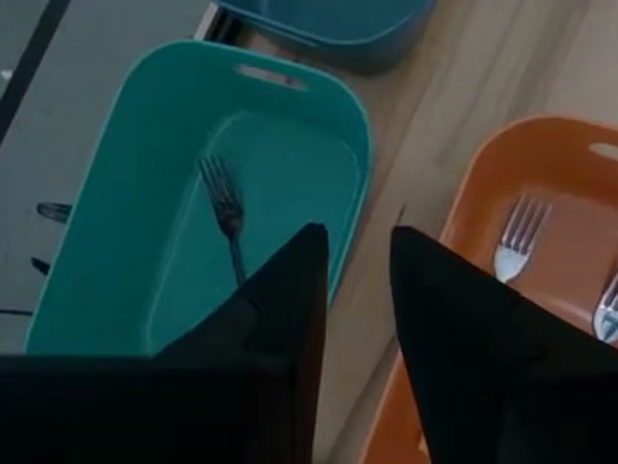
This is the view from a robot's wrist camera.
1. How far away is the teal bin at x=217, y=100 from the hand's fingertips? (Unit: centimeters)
37.2
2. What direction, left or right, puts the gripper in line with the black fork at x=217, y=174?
left
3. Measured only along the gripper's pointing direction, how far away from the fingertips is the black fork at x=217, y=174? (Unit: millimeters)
354
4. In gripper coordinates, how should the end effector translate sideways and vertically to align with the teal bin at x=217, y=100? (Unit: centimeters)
9.5 left, 5.6 down
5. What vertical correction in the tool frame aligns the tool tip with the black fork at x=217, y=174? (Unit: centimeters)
12.1 down
